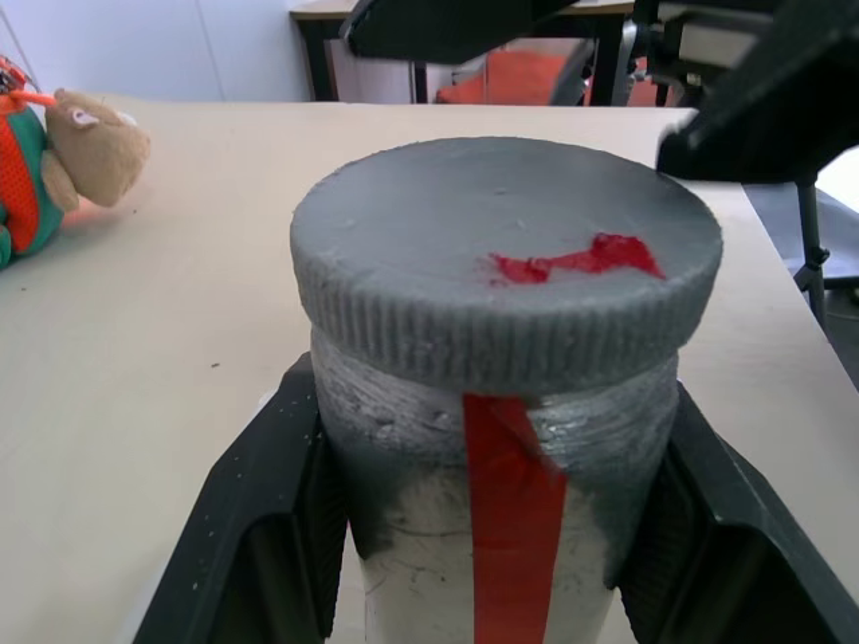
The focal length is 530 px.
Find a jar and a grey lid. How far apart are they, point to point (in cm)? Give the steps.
Jar: at (401, 564), depth ≈ 6.8 cm
Grey lid: at (502, 255), depth ≈ 5.6 cm
Gap in the image plane ≈ 4.0 cm
Depth gap = 6.8 - 5.6 = 1.2 cm
Distance = √(gap in the image plane² + depth gap²) = √(4.0² + 1.2²) = 4.2 cm
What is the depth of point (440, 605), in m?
0.07
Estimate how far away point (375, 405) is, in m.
0.06
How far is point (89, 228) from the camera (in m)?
0.41
